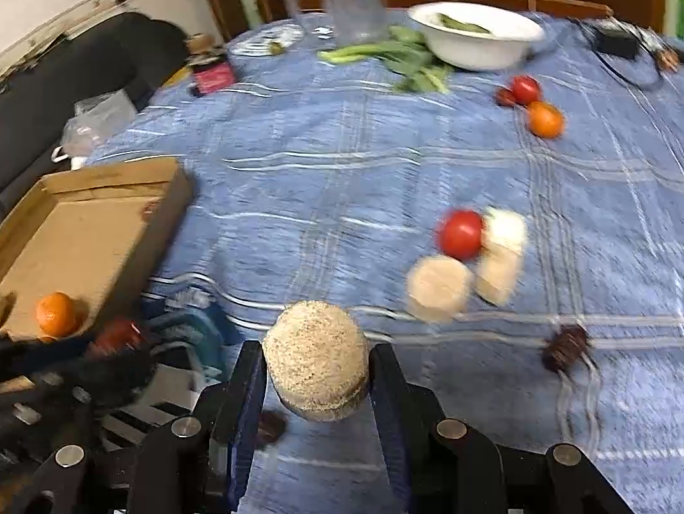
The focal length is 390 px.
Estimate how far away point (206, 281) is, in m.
0.26
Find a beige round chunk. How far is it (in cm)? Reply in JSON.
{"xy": [317, 352], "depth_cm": 10.1}
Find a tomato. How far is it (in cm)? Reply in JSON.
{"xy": [459, 237], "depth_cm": 20.8}
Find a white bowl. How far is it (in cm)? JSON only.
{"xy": [498, 49], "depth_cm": 33.5}
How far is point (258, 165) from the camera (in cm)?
33.9
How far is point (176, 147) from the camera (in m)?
0.40
